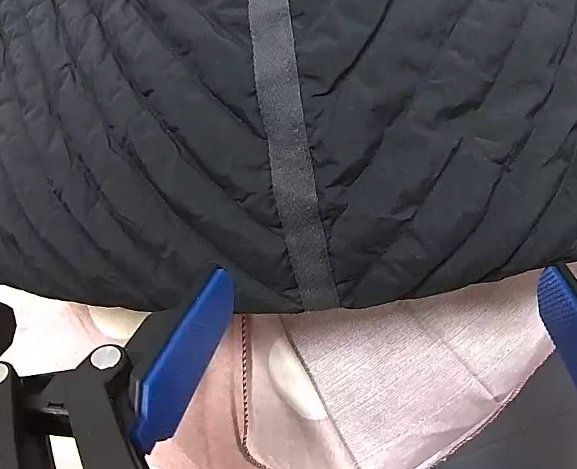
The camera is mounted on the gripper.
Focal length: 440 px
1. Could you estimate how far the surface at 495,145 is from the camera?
132 millimeters
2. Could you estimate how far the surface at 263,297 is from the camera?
167 millimeters
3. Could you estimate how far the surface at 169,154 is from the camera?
152 millimeters
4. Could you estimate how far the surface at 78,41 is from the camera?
167 millimeters
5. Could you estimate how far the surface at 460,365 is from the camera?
283 millimeters
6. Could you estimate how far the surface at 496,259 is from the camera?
146 millimeters
